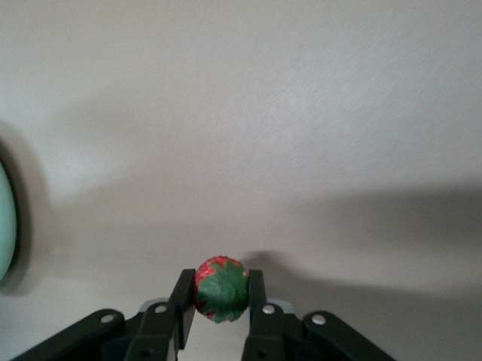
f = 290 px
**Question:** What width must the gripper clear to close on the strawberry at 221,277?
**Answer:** 0.025 m

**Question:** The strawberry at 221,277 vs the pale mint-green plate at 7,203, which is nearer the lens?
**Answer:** the strawberry

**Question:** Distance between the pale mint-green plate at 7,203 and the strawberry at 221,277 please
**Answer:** 0.268 m

